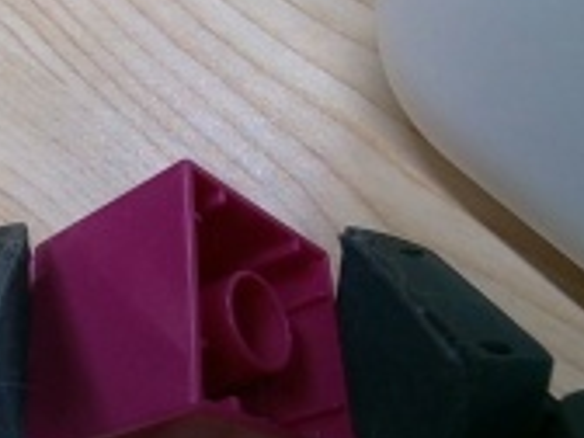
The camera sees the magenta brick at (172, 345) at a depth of 7.2 cm.
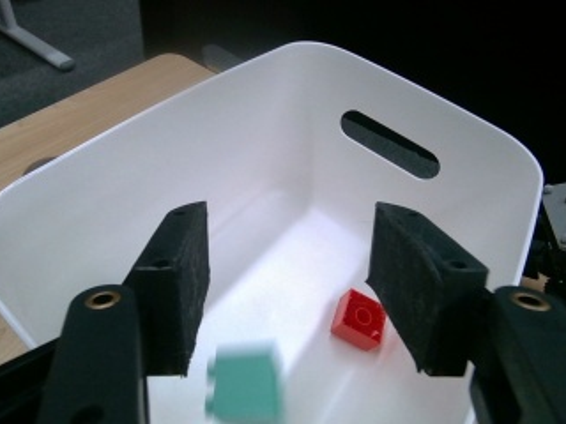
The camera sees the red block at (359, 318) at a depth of 28.1 cm.
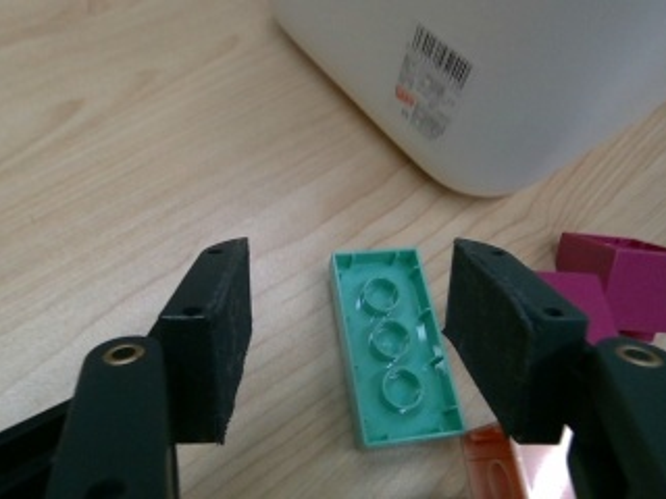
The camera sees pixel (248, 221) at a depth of 17.7 cm.
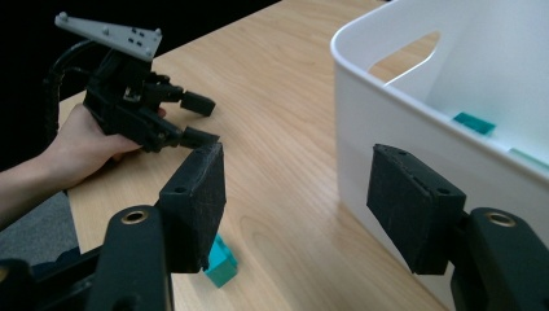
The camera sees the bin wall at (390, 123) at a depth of 12.9 cm.
